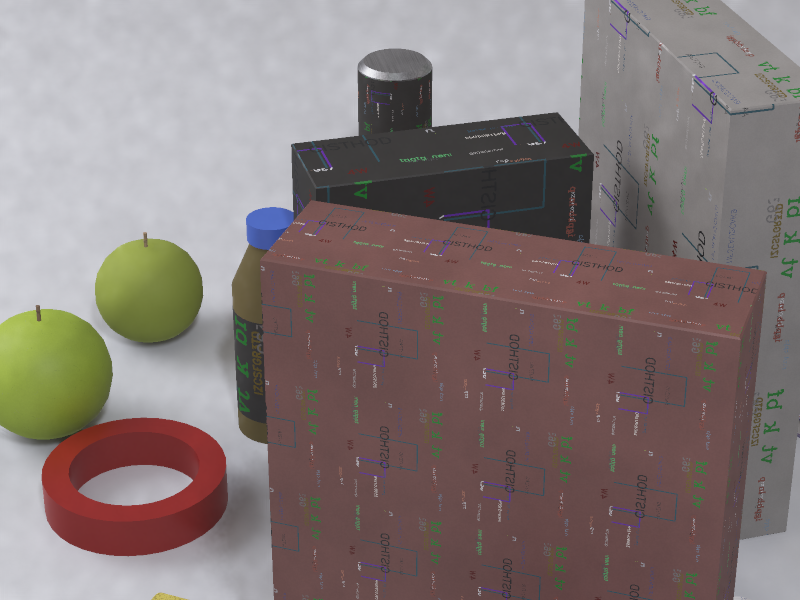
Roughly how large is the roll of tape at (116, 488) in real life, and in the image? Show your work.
True span ~ 10.4 cm
Edges: (44, 496), (226, 476)
Span in pixels = sqrt((226 - 44)**2 + (496 - 476)**2) = 183 px
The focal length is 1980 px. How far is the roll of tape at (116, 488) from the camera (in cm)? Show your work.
Depth = focal length * true span / span in pixels = 1980 * 10.4 / 183 = 112.5 cm
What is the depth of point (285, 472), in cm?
87.6
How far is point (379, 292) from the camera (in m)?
0.81
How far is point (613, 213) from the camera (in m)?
1.17
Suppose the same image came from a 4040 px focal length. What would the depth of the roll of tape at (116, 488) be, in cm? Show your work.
Depth = focal length * true span / span in pixels = 4040 * 10.4 / 183 = 229.6 cm
